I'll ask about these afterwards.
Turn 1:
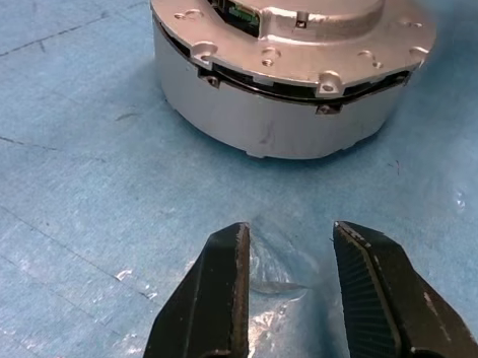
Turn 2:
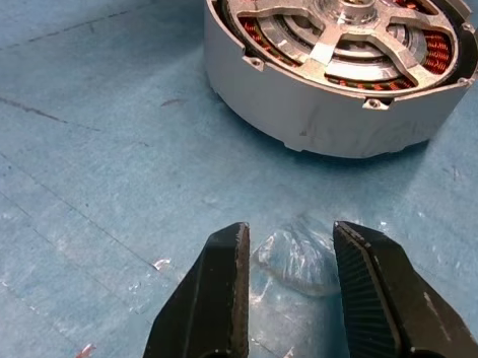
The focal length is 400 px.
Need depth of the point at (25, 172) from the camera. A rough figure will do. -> Looking through the camera, the point at (25, 172) is about 119 mm away.
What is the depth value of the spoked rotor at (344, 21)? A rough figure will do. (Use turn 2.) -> Seen from the camera, the spoked rotor at (344, 21) lies at a depth of 134 mm.
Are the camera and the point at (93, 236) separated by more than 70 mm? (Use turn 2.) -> Yes.
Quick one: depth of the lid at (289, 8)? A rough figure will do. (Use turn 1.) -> The lid at (289, 8) has a depth from the camera of 116 mm.
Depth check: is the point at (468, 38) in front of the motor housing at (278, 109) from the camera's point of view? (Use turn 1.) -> No.
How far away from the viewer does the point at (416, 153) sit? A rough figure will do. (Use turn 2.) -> The estimated depth of the point at (416, 153) from the camera is 143 mm.
